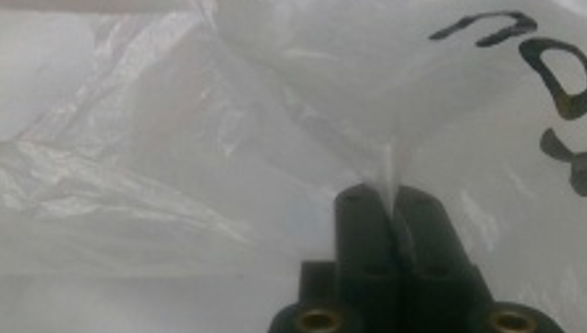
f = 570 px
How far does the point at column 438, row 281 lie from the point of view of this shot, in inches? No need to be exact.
I'd estimate 3 inches.
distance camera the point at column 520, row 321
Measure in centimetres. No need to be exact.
About 7 centimetres from the camera.
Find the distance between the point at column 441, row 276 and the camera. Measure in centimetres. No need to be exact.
Looks like 8 centimetres.
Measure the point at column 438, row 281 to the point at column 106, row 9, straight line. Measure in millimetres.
Around 199 millimetres, point to point.
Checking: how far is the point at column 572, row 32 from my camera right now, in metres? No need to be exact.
Depth: 0.22 metres.
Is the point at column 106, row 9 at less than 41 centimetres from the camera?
yes
